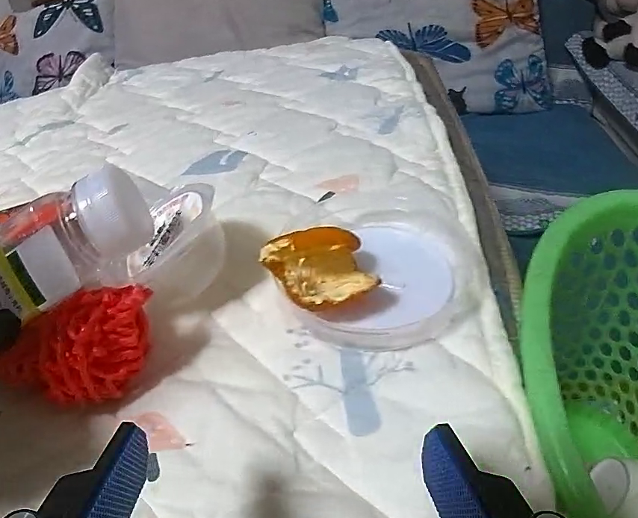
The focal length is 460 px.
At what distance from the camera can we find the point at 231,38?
3.427 ft

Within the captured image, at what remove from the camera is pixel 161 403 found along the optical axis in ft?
0.587

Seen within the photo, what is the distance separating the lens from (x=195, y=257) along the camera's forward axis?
0.657 ft

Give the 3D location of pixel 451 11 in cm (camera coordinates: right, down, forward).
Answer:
(32.7, -60.6, 97.3)

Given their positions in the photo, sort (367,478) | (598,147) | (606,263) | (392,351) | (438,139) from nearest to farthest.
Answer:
(367,478) < (392,351) < (606,263) < (438,139) < (598,147)

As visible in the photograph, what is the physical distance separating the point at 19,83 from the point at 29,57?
0.304ft

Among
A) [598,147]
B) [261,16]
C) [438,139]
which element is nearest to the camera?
[438,139]

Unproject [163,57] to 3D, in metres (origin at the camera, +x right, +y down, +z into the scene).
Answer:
(-0.394, -0.543, 1.085)

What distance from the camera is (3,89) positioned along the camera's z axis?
3.672 ft

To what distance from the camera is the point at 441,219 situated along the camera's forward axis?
254 millimetres

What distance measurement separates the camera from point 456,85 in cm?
104.3

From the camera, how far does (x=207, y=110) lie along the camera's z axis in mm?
407

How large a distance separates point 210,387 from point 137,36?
1.199 metres

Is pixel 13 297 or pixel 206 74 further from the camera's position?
pixel 206 74

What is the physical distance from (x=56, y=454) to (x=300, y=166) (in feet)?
0.761

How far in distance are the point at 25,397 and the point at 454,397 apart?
19.7 centimetres

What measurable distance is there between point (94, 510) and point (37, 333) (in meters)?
0.117

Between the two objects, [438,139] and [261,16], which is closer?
[438,139]

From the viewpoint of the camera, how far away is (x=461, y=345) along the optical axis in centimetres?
18.9

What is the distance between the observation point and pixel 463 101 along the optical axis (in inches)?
41.57

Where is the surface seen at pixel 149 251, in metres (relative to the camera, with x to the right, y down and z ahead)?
(-0.071, -0.004, 0.185)

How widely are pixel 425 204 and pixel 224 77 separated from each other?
31.7 cm

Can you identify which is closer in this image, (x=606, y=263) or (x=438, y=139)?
(x=606, y=263)
